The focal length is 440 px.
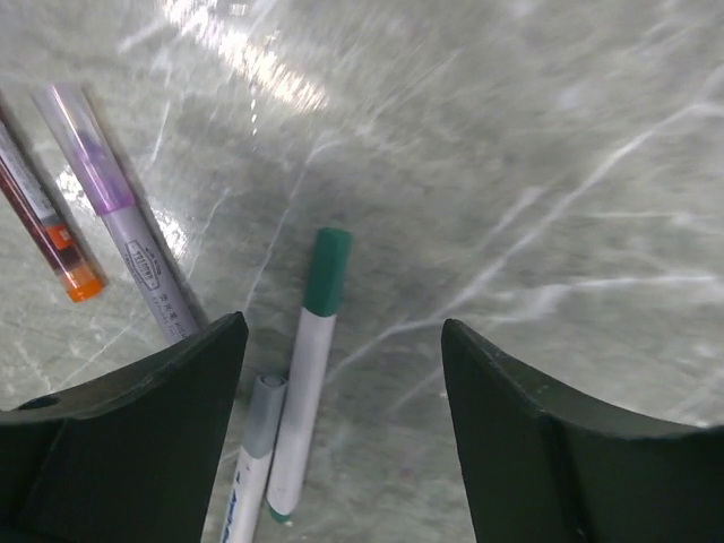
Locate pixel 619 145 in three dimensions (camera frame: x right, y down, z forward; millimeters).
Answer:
(101, -51, 172)

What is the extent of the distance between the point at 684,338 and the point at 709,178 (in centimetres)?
7.3

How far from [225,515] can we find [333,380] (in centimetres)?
7.6

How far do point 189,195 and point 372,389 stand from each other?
0.337 ft

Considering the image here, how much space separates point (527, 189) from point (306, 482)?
0.152 metres

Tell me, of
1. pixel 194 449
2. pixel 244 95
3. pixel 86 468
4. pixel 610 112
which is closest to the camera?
pixel 86 468

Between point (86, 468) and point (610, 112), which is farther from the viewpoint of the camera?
point (610, 112)

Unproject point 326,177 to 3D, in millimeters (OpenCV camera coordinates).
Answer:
(-12, -34, 156)

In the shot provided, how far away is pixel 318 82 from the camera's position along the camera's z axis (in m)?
0.147

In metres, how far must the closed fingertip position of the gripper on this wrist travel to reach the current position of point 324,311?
0.013

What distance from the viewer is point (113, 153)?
14.3cm

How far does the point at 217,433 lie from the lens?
12.2cm

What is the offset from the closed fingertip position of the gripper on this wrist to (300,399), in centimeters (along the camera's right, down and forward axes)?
(-1.8, 3.1, 2.4)

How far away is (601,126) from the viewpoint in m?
0.168

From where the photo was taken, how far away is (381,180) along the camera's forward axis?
6.29 inches

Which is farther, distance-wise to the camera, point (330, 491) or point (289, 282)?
point (330, 491)

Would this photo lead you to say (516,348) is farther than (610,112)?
Yes

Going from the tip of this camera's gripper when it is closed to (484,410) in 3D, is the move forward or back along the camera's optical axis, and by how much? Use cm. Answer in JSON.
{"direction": "back", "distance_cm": 5.0}

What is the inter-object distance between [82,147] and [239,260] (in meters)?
0.059

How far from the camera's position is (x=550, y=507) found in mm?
68

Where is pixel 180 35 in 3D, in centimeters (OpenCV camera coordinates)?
(-5.6, -7.4, 13.6)

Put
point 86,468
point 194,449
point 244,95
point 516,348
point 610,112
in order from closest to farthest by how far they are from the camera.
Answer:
point 86,468 → point 194,449 → point 244,95 → point 610,112 → point 516,348

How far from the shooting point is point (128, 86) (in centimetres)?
13.8

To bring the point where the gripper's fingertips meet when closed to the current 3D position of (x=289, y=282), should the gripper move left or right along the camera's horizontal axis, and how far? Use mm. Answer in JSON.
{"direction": "left", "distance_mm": 20}

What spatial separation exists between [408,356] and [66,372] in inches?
5.06

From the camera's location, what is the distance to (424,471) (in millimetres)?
199

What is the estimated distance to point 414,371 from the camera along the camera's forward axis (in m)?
0.184
